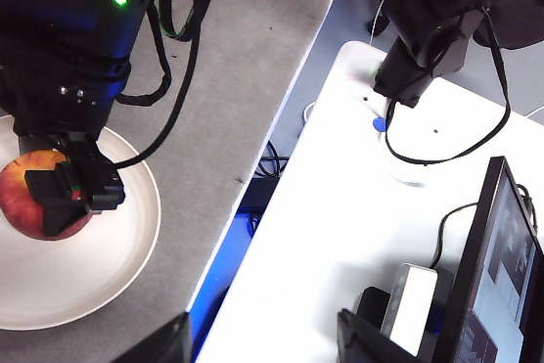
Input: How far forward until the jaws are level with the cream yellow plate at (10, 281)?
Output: 22.5 cm
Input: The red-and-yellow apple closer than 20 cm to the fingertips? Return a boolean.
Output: false
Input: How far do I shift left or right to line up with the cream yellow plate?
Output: 21.5 cm to the left
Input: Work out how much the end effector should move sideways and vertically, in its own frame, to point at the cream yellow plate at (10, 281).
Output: 21.5 cm to the left, then 9.7 cm down
